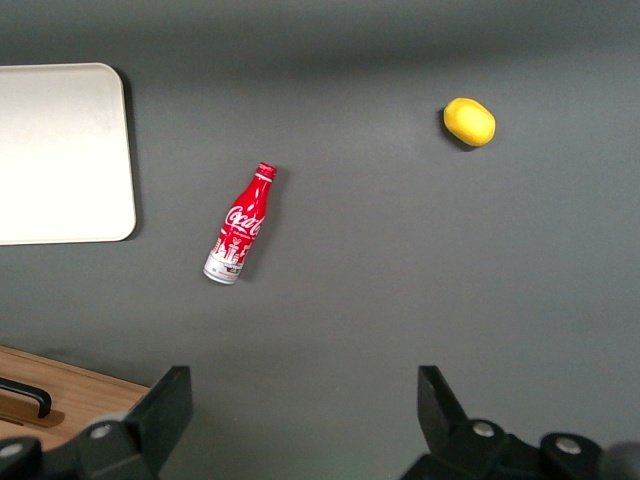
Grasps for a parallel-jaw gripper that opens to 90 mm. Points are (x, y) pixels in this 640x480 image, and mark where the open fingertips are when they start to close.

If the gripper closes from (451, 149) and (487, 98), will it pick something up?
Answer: Yes

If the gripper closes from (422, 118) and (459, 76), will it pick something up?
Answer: No

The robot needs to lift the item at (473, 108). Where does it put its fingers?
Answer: [[450, 141], [484, 104]]

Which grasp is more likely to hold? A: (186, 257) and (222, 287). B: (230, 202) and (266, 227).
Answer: B

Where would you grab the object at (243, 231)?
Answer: [[222, 213], [265, 235]]

